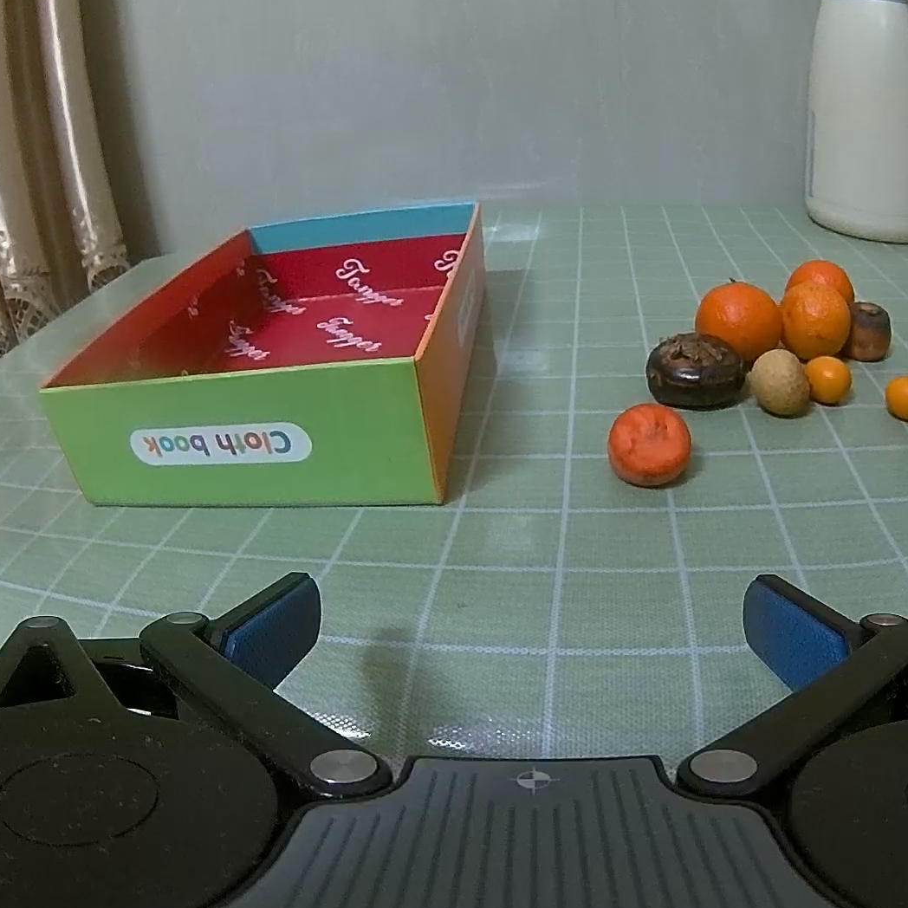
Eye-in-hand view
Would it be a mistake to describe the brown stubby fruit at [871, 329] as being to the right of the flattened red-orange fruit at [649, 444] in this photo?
no

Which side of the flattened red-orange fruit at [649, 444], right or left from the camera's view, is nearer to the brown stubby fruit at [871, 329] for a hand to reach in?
right

